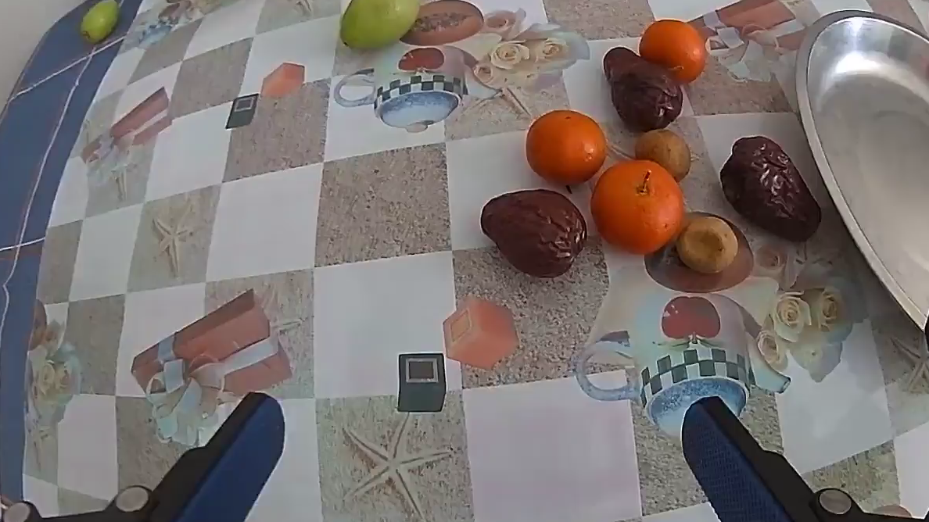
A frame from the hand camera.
Find the distance between the small brown fruit at pixel (659, 144) and the camera. Answer: 202 millimeters
How wide do my fingers need to spread to hold the dark brown fruit at pixel (538, 230)? Answer: 42 millimeters
I'd like to know which is nearer the camera: the green fruit at pixel (382, 11) or the dark brown fruit at pixel (538, 230). Answer: the dark brown fruit
